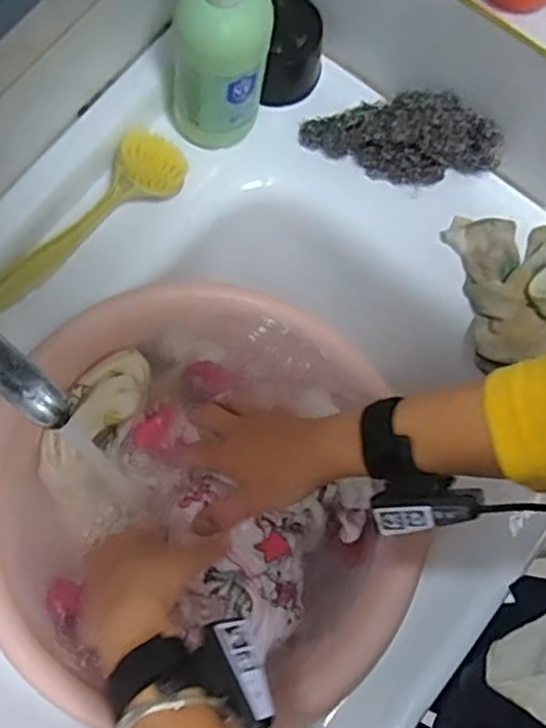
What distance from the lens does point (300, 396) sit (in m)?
0.576

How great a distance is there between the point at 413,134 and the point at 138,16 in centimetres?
23.3

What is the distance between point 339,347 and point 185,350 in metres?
0.129

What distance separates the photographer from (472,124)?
1.904 ft

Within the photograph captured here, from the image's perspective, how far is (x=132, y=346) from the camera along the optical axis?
572mm

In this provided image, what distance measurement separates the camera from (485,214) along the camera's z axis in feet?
2.034

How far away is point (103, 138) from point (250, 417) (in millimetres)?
263

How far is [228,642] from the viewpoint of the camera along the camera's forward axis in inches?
15.56

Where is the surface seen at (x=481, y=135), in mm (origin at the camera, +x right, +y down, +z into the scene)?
(157, -172, 585)

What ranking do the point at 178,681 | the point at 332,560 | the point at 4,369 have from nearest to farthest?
the point at 178,681
the point at 4,369
the point at 332,560

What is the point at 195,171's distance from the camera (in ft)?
1.987

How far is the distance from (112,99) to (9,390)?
28.6 centimetres

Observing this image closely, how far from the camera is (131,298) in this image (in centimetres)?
57.0

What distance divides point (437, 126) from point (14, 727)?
594 mm

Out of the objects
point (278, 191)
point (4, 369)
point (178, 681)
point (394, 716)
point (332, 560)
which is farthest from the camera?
point (278, 191)

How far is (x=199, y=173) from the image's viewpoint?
607 mm

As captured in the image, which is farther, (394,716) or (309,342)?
(309,342)

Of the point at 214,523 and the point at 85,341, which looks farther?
the point at 85,341

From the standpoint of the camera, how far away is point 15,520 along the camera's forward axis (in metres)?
0.516

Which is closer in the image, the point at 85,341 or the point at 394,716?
the point at 394,716

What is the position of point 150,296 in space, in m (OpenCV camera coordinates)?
(-0.106, -0.053, 0.572)

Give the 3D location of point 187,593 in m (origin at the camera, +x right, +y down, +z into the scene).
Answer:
(-0.068, 0.180, 0.509)

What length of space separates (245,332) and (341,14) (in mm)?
269
